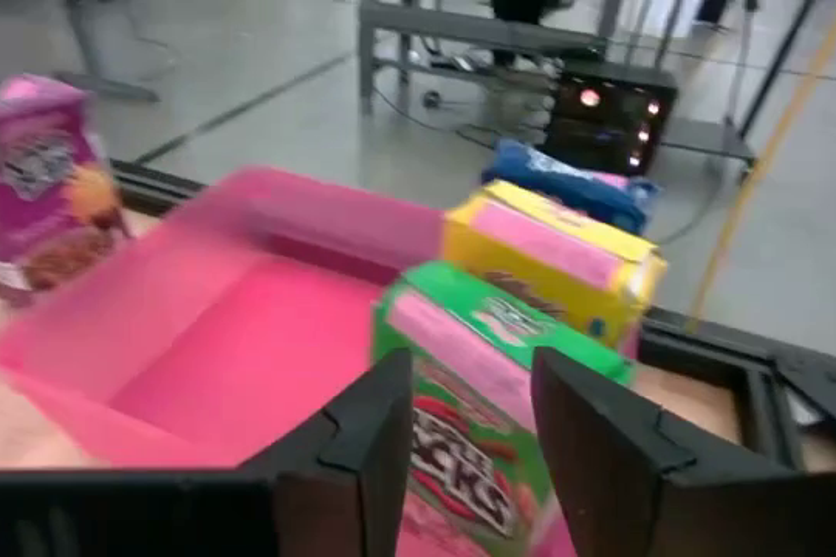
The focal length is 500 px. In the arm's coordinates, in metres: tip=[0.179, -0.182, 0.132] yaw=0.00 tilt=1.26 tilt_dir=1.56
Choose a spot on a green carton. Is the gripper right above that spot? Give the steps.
Green carton: pixel (474, 418)
Where the gripper would land: below the picture
Offset right in the picture: about 0.006 m
Offset up in the picture: about 0.018 m
Picture right, in the arm's axes = (cos(yaw), sin(yaw)) = (cos(0.00), sin(0.00)) = (1.000, 0.000)
Picture up, in the arm's axes = (-sin(yaw), cos(yaw)) = (0.000, 1.000)
Move = offset right * picture right + offset up * picture up = 0.006 * (1.000, 0.000) + 0.018 * (0.000, 1.000) = (0.006, 0.018) m
Goal = tip + move = (0.179, -0.182) + (0.006, 0.018) = (0.185, -0.164) m
Length of the move = sqrt(0.006^2 + 0.018^2) = 0.019 m
Lined up (within 0.02 m)? 0.019 < 0.02, so yes
